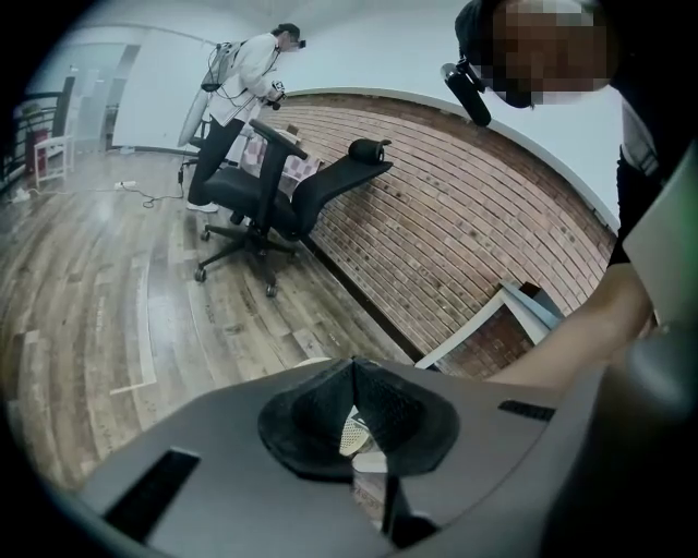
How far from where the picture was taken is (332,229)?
132.9cm

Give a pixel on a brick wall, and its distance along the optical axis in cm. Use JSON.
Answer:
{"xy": [458, 239], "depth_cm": 80.6}

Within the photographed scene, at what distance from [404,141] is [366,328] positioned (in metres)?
1.29

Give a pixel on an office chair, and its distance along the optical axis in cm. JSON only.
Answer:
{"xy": [272, 191], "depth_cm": 55.7}

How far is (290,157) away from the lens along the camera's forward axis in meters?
1.06

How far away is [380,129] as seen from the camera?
966mm

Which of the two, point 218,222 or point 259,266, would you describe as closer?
point 259,266

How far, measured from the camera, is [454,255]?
0.83 meters

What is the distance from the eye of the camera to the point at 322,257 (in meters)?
1.42

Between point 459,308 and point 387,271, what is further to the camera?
point 387,271

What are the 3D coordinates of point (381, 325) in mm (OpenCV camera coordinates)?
(228, 352, 1147)

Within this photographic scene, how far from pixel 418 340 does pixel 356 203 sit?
41.93 inches

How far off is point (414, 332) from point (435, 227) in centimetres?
67.7

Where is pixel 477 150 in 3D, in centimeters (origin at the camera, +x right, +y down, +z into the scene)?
(72.1, -71.2, 65.3)

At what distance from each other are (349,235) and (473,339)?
1.08 m

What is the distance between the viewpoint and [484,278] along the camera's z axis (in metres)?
0.74

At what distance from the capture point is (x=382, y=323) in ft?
3.74

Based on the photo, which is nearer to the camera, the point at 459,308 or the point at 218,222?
the point at 459,308

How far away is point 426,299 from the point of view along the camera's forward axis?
94.7cm
